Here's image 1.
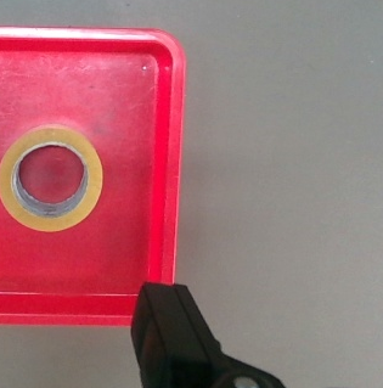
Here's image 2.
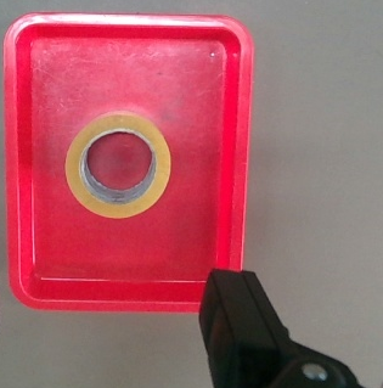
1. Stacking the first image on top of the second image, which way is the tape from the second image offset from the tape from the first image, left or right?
right
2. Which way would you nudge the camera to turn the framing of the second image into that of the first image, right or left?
right
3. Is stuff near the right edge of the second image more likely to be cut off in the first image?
no
